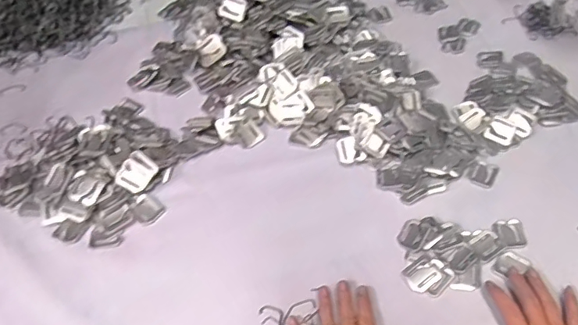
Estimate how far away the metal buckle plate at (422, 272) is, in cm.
56.5
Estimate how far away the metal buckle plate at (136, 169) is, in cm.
63.2
